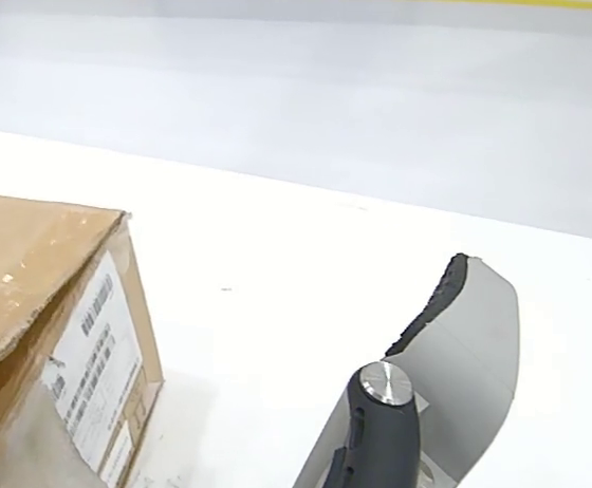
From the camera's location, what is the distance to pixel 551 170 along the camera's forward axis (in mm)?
1656

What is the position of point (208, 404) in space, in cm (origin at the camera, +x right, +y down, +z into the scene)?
(-6.2, 11.2, 34.3)

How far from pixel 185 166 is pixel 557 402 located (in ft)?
1.21

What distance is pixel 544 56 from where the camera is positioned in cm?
214.1

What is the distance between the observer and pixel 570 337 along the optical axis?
15.71 inches

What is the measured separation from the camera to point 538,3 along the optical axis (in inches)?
97.76

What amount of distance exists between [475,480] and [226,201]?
29.5 cm

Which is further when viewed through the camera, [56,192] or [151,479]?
[56,192]

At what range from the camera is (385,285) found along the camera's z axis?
0.43 metres

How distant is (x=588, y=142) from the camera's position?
175.2 centimetres

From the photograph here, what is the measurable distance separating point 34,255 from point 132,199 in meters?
0.31

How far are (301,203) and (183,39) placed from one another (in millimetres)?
2146

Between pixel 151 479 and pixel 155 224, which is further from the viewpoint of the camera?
pixel 155 224

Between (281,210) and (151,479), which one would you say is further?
(281,210)

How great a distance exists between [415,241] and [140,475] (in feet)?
0.94

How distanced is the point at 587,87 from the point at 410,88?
57.5cm

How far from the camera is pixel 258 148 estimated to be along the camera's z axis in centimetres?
172.7

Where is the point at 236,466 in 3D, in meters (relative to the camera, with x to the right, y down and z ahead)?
(-0.039, 0.141, 0.316)

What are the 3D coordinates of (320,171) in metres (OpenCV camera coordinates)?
(0.056, -0.206, 1.641)

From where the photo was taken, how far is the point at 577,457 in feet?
1.11

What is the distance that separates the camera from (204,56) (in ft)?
7.29
